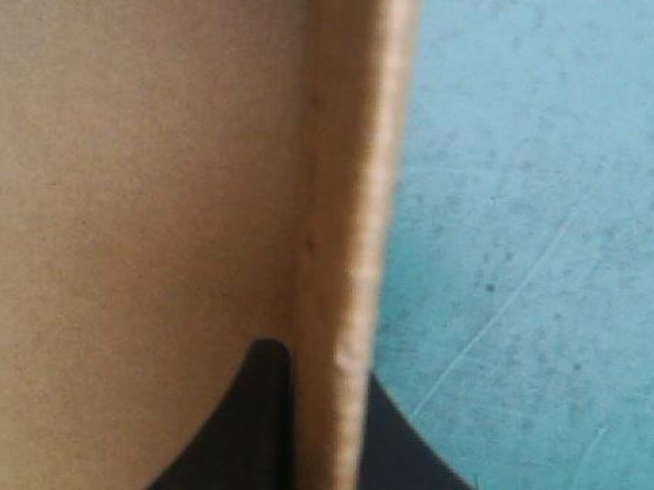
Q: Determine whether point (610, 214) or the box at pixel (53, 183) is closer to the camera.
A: the box at pixel (53, 183)
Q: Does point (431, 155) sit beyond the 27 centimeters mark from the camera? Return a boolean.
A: false
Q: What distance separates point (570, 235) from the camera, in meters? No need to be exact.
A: ~0.19 meters
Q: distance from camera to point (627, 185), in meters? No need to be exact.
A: ~0.19 meters
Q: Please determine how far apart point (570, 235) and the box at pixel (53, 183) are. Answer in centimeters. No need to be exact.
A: ~13 centimeters
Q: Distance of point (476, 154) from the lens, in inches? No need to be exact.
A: ~7 inches
